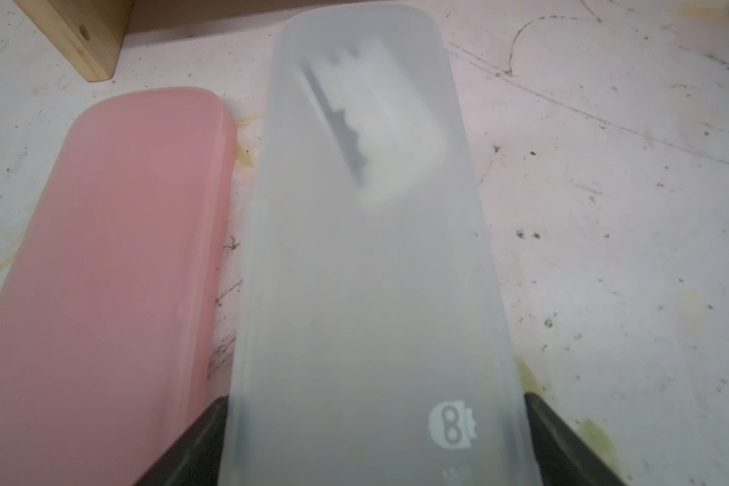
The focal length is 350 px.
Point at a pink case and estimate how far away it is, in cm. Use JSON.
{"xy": [83, 388], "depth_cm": 11.4}
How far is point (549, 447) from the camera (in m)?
0.08
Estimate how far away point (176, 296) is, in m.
0.13
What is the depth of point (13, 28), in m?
0.23
